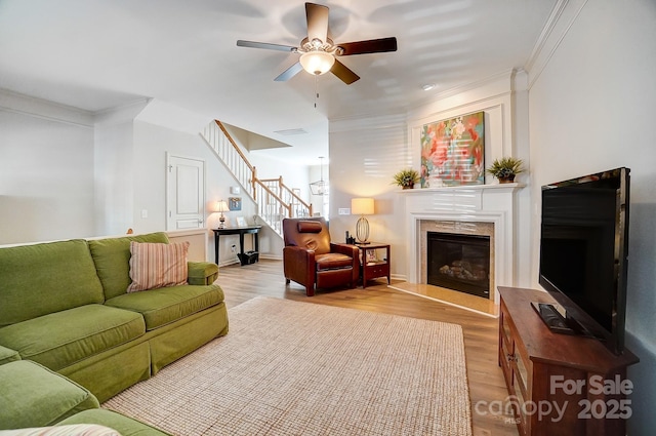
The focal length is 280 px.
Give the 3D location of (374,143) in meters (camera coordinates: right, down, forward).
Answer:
(0.81, -1.30, 4.91)

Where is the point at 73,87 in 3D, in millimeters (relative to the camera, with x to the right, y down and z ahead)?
(-3436, -1756, 3818)

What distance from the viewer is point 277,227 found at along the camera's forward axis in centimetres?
709

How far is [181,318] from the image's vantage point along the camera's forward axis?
2.25 meters

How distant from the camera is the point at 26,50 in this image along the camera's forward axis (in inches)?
114

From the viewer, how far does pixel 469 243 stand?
3971 millimetres

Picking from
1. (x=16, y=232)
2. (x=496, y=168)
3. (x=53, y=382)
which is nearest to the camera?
(x=53, y=382)

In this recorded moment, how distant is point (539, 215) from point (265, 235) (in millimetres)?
5426

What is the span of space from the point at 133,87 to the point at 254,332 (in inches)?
144

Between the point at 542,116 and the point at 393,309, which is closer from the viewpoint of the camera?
the point at 542,116

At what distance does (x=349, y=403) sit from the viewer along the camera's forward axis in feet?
5.80

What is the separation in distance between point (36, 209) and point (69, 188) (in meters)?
0.54

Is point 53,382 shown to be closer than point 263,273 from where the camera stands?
Yes

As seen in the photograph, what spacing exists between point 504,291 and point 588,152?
43.2 inches

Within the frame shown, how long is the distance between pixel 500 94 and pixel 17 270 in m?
4.77

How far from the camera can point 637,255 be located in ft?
4.46

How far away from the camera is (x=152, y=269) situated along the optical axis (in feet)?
8.11

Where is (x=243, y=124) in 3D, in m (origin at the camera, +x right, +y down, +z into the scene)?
(-1.63, -1.80, 5.46)

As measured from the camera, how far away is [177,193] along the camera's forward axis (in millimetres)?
5117

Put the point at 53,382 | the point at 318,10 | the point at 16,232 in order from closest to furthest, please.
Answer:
the point at 53,382
the point at 318,10
the point at 16,232

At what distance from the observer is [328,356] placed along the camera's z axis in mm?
2340

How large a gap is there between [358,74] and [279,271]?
146 inches

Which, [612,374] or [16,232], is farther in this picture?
[16,232]
